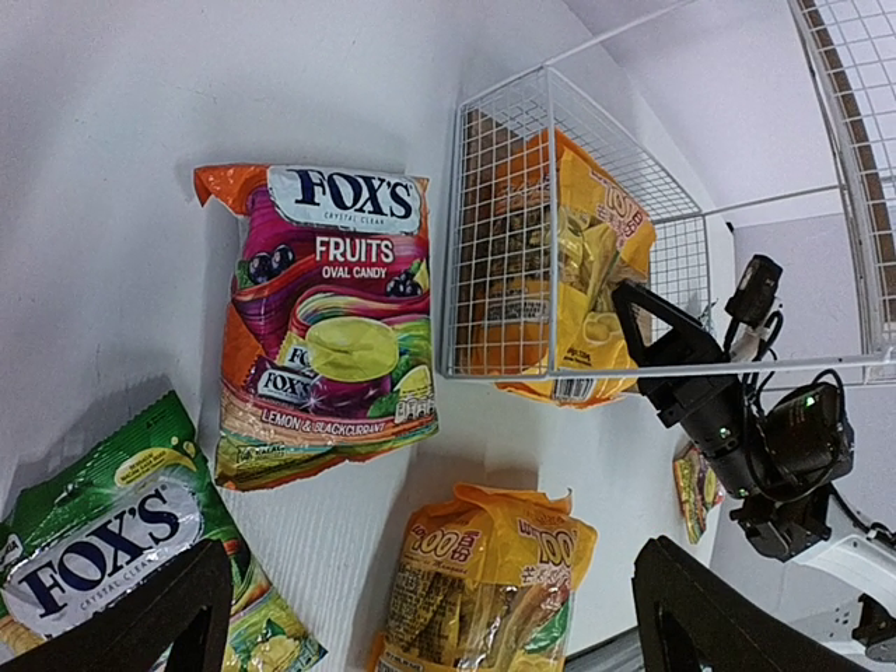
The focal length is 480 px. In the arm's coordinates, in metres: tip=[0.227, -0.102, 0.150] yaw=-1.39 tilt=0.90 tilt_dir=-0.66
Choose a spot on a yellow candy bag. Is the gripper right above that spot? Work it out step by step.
Yellow candy bag: at (493, 566)
Going straight down, the gripper lands at: (233, 477)
Gap right in the picture ≈ 0.119 m
Gap up in the picture ≈ -0.056 m
Picture right, in the arm's axes = (cos(yaw), sin(yaw)) = (cos(-1.39), sin(-1.39)) = (0.180, -0.984)
Picture up, in the arm's axes = (-sin(yaw), cos(yaw)) = (0.984, 0.180)
Move = gap right × picture right + gap up × picture up = 0.119 × (0.180, -0.984) + (-0.056) × (0.984, 0.180) = (-0.034, -0.127) m
Goal = tip + move = (0.227, -0.102) + (-0.034, -0.127) = (0.193, -0.229) m
Distance to move = √((-0.034)² + (-0.127)²) = 0.131 m
Lined up (within 0.02 m)? 0.131 ≥ 0.02, so no
